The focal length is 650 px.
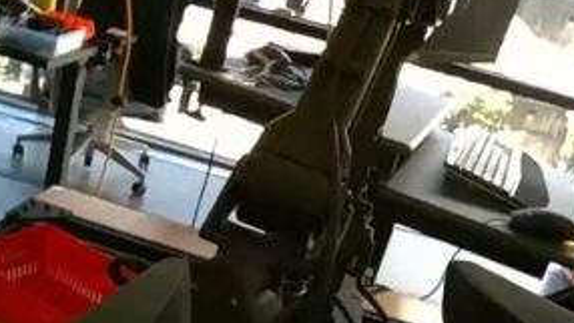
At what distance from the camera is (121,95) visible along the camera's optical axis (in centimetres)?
289.0

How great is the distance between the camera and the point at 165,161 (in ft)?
11.68

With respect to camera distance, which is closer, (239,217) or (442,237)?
(239,217)

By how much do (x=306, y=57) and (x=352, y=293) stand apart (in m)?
0.84

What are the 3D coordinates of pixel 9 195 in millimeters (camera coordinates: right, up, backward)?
(-1248, -153, -2837)

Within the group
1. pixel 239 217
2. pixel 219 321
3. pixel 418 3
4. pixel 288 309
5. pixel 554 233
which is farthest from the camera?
pixel 554 233

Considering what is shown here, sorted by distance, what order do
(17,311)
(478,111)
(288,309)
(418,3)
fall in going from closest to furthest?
(288,309) → (418,3) → (17,311) → (478,111)

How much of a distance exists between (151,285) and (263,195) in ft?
1.10

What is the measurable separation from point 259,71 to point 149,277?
1265 millimetres

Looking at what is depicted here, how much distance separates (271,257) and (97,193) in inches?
106.89

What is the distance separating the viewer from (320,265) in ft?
1.38

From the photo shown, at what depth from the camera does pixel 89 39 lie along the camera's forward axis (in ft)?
7.79

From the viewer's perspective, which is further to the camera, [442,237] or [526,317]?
[442,237]

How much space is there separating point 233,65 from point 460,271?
1.26 m

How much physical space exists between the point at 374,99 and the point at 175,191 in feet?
9.29

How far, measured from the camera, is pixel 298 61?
4.908 feet

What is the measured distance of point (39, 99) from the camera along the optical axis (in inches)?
144.54

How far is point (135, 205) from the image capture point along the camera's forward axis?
298.1cm

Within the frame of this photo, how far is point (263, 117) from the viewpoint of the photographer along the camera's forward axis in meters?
1.25

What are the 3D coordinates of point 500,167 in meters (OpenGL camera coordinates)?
(0.440, -0.013, -1.367)

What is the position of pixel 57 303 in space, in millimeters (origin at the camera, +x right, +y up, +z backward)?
(-243, -151, -668)

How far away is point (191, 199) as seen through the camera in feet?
10.45

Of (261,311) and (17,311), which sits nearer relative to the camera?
(261,311)
